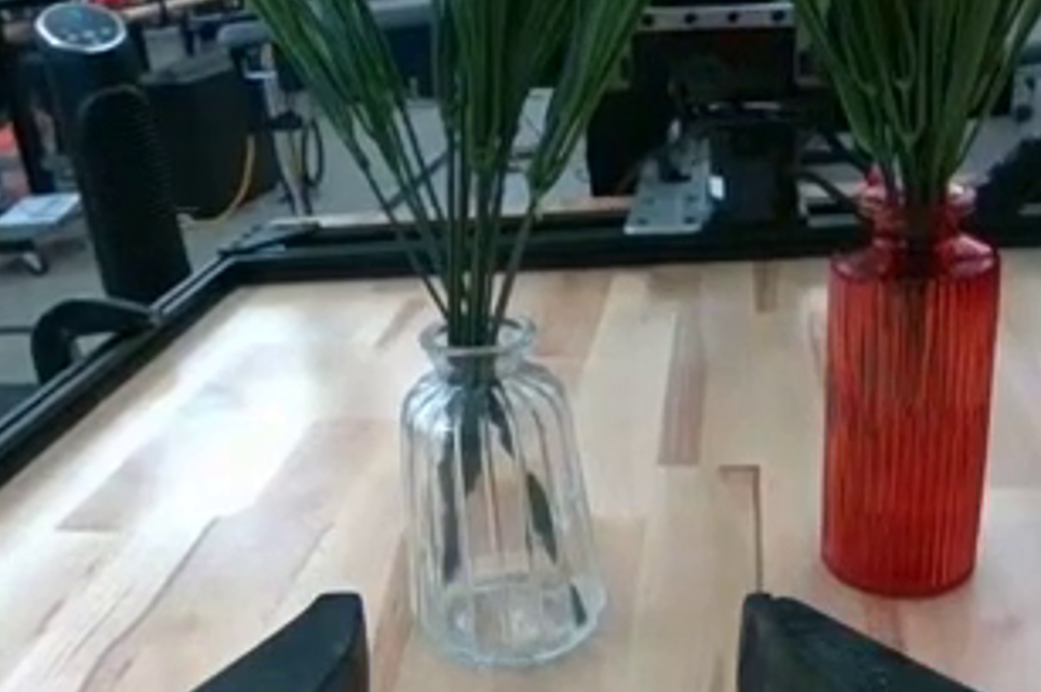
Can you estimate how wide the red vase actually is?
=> 1.9 in.
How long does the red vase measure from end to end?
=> 4.9 in.
